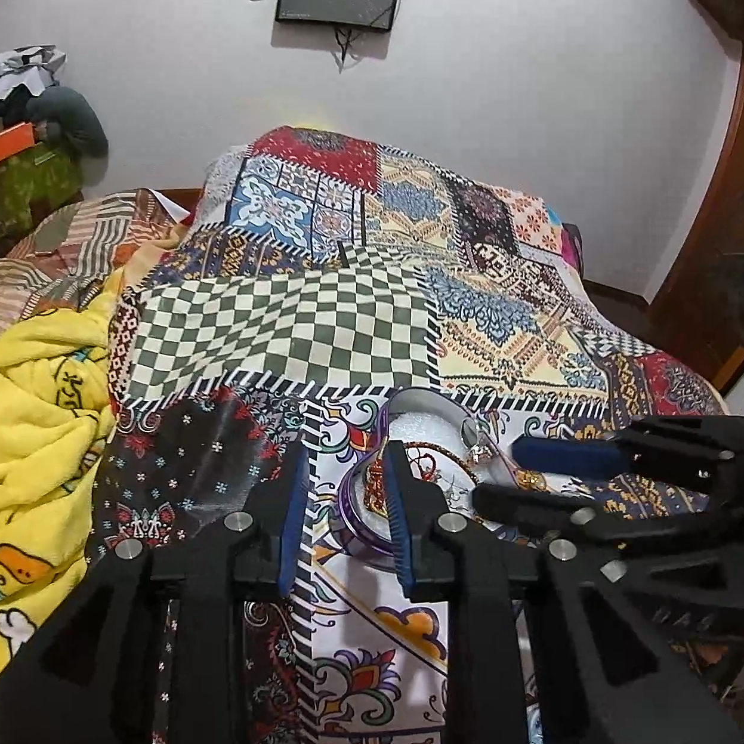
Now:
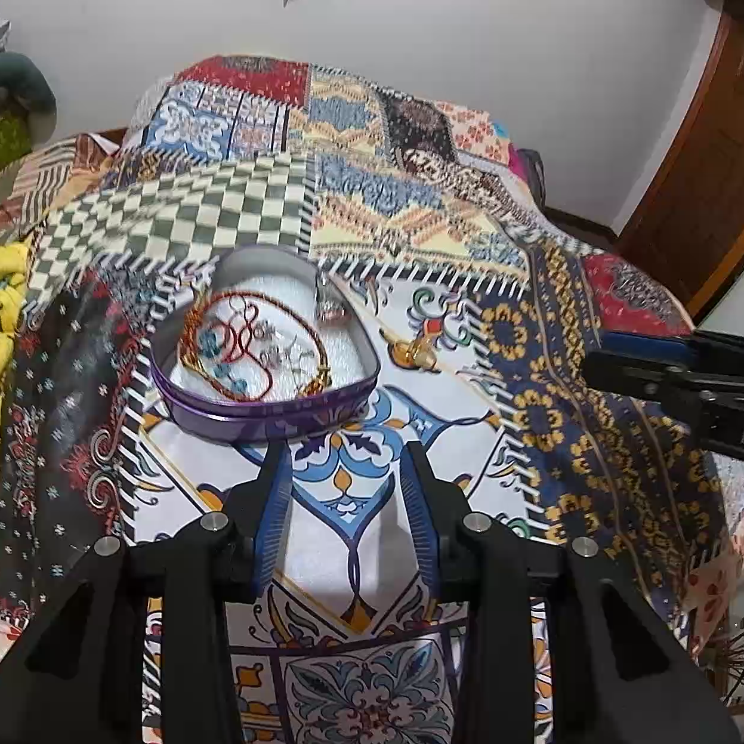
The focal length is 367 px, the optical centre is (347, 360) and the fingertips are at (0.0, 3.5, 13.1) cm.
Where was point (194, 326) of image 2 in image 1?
[380, 476]
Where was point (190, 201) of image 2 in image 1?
[322, 320]
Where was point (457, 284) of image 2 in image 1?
[557, 410]
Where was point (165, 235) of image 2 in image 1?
[303, 357]
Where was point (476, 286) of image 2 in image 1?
[571, 411]
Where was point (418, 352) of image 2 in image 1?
[532, 477]
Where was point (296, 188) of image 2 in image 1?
[420, 312]
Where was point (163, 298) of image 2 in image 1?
[313, 427]
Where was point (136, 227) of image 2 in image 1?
[270, 342]
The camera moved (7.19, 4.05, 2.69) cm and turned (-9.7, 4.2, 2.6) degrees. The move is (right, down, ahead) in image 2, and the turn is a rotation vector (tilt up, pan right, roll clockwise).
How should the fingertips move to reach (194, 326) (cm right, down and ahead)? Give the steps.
Same point in image 1: (380, 476)
Lens distortion: small
Without the rotation = (380, 476) rotated by (9.7, -4.2, -2.6) degrees = (356, 409)
Shift in x = 356 − 194 = 162 px
Pixels from centre = 356 − 347 = 9 px
Depth = (focal length × move right − pixels from centre × move ahead) / shift = (367 × 7.19 − 9 × 2.69) / 162 = (2638.73 − 24.21) / 162 = 2614.52 / 162 = 16.1 cm
Right of the camera ≈ -7.2 cm
Down from the camera ≈ -1.6 cm
From the fingertips = (right, down, depth) − fingertips = (-7.2, -1.6, 16.1) − (0.0, 3.5, 13.1) = (-7.2, -5.1, 3.0) cm
If I closed now, would that point be between the fingertips? no
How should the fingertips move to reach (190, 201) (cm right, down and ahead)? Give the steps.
Same point in image 1: (322, 320)
Lens distortion: too large to triangulate
Depth by eye ≈ 22.0 cm
Right of the camera ≈ -10.9 cm
Down from the camera ≈ -11.0 cm
From the fingertips = (right, down, depth) − fingertips = (-10.9, -11.0, 22.0) − (0.0, 3.5, 13.1) = (-10.9, -14.5, 8.9) cm
If I closed now, would that point be between the fingertips? no
